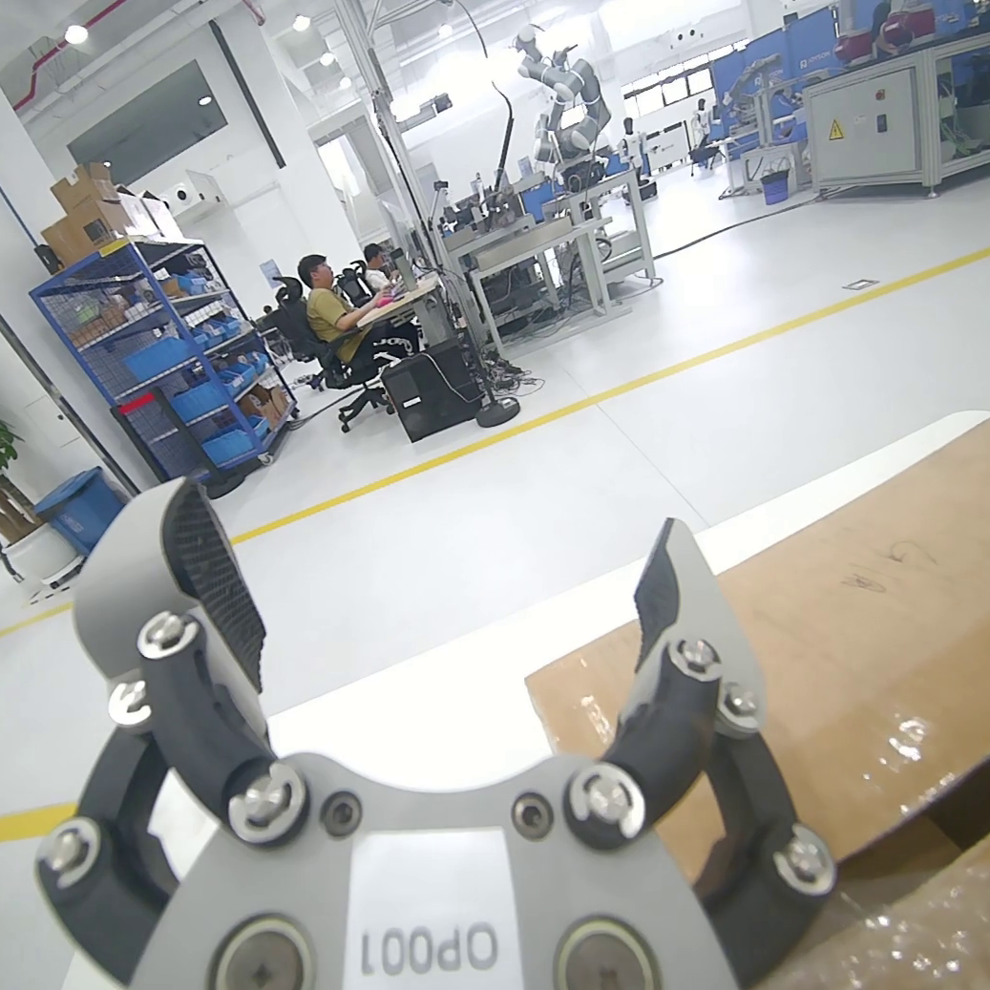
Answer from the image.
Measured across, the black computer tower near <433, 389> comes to forty-seven centimetres.
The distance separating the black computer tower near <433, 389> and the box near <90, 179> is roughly two hundred fifty-four centimetres.
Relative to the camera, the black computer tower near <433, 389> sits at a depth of two hundred sixty-four centimetres.
